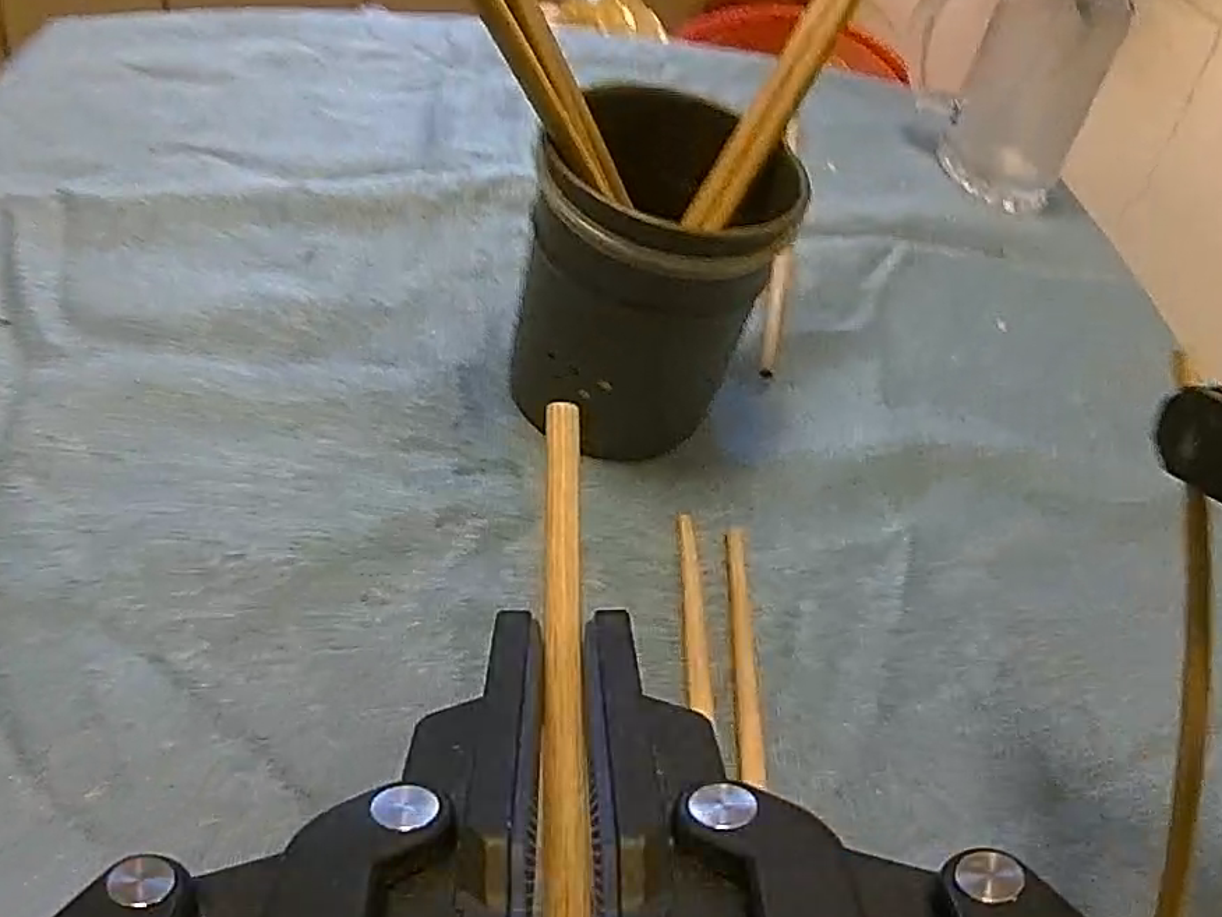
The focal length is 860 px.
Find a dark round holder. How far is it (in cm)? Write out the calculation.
Pixel: (635, 307)
Edge pixels: (533, 220), (744, 324)
Apparent span = √((744 − 533)² + (324 − 220)²) = 235 px
Real span ≈ 7.2 cm
Depth = focal length × real span / apparent span = 860 × 7.2 / 235 = 26.3 cm
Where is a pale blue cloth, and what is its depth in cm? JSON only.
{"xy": [147, 426], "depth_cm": 27.4}
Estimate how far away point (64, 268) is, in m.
0.319
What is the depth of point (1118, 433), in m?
0.352
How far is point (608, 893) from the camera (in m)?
0.069
